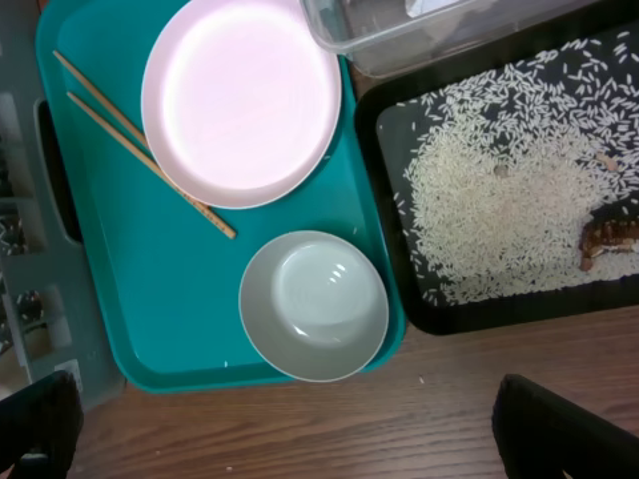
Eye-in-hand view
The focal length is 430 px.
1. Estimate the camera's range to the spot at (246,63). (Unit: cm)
36.6
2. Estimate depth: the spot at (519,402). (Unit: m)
0.089
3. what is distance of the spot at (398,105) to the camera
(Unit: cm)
34.1
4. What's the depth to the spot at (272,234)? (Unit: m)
0.384
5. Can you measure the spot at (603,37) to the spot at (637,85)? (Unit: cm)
3.8
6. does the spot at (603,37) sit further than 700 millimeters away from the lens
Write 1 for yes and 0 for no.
0
